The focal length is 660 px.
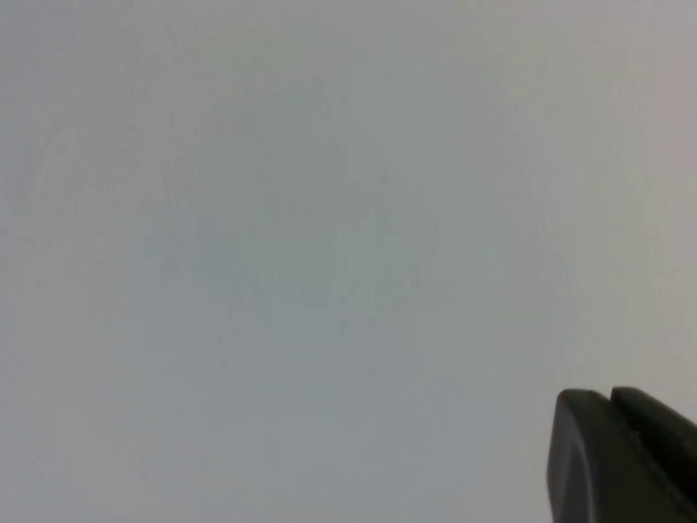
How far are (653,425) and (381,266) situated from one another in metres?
0.307

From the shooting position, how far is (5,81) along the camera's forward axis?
39.8 cm

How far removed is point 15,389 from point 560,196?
1.157 ft

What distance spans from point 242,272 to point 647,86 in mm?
266

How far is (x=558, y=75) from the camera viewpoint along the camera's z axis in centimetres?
39.5

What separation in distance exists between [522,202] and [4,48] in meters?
0.321

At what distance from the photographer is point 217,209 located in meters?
0.402

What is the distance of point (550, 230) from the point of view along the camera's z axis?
0.401 m

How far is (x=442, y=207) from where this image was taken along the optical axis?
1.314ft

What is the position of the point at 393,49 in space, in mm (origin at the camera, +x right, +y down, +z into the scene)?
(25, -130, 396)

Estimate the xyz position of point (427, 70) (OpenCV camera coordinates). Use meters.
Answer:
(0.045, -0.118, 0.396)

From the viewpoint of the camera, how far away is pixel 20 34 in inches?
15.57

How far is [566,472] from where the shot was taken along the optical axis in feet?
0.351

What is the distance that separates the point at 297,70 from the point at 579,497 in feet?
1.115

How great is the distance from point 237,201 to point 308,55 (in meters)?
0.097

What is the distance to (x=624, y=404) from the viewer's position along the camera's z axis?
4.16 inches

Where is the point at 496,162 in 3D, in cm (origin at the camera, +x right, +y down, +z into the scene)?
(8.7, -6.3, 39.9)

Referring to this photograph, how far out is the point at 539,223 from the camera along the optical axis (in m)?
0.401
